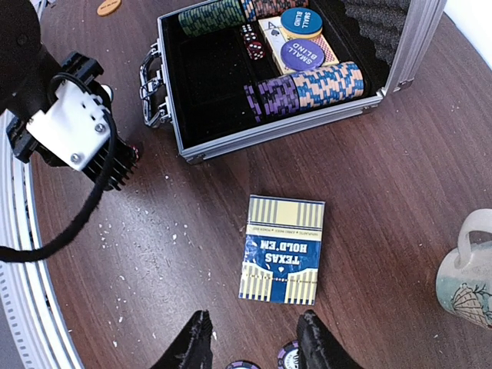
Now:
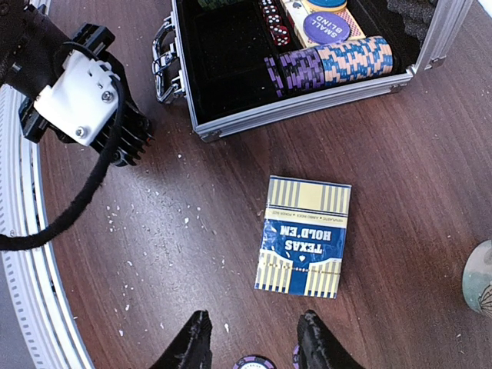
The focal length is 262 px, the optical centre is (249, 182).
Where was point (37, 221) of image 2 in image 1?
[30, 238]
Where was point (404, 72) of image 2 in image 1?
[375, 95]
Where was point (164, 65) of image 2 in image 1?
[151, 91]
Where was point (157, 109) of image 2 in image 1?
[145, 132]
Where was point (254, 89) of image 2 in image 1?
[235, 114]
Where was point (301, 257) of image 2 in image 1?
[280, 269]
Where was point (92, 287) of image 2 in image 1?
[86, 301]
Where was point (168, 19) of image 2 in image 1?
[155, 46]
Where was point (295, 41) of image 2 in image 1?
[273, 67]
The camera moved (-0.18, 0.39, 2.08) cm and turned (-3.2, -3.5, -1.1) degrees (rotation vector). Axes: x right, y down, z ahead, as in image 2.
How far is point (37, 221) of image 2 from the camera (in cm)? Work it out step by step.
Match in image 1: (30, 238)
Lens distortion: too large to triangulate
Depth ≈ 25.8 cm
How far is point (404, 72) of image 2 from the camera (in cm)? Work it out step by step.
Match in image 1: (375, 95)
Lens distortion: too large to triangulate
Depth ≈ 19.6 cm
